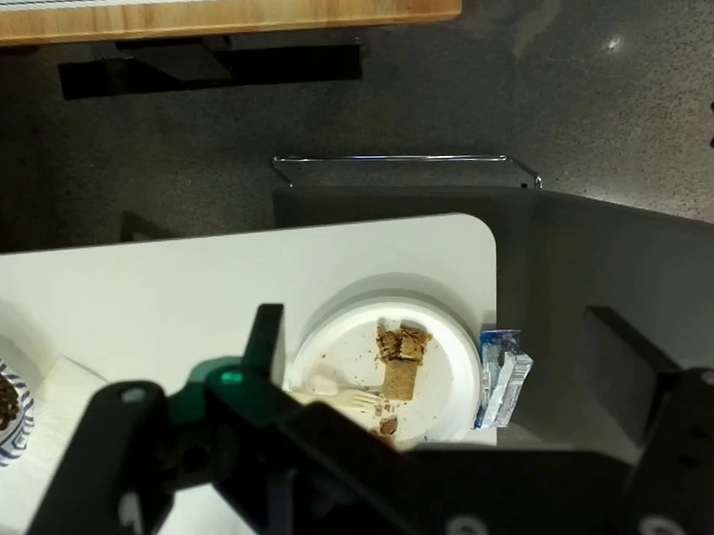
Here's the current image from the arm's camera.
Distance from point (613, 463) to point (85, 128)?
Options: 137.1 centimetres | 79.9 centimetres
137.1 centimetres
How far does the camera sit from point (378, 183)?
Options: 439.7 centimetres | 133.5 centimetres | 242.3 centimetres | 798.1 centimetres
133.5 centimetres
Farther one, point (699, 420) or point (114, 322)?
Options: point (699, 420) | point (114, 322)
point (114, 322)
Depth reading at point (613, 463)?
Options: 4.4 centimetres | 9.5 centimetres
9.5 centimetres
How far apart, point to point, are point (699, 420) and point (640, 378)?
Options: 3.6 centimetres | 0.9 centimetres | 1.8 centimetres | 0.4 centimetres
3.6 centimetres
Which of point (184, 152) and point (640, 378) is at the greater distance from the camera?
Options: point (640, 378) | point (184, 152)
point (184, 152)
